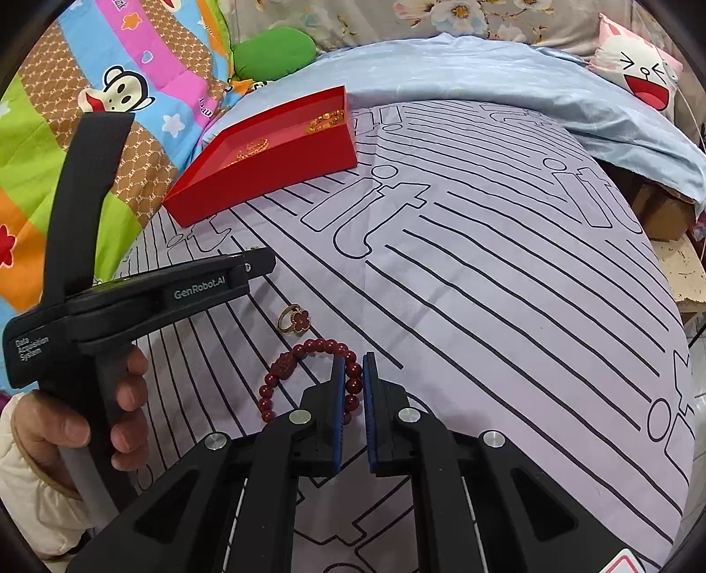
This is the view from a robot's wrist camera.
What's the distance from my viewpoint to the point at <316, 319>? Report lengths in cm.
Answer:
16.7 centimetres
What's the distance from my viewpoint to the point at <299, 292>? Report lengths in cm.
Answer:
18.4 centimetres
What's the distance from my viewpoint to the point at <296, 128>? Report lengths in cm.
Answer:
38.9 centimetres
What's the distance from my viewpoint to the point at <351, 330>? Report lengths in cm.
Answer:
15.6 centimetres
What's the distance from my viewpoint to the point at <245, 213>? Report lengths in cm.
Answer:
26.3 centimetres
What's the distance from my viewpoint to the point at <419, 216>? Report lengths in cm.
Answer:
19.2 centimetres
